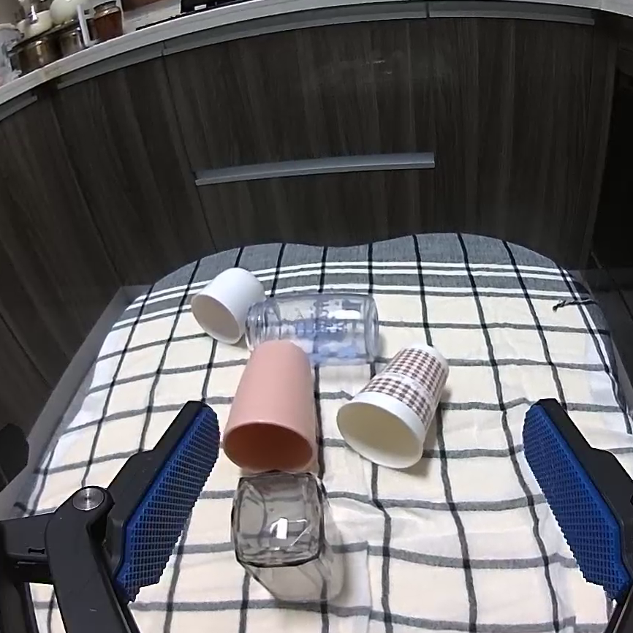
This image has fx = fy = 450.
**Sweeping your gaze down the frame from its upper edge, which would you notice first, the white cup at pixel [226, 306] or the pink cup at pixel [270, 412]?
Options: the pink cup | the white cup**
the white cup

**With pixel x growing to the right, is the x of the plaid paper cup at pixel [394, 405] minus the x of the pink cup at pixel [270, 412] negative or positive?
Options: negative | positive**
positive

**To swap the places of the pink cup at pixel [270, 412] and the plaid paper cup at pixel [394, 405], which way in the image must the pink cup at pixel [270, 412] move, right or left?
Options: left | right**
right

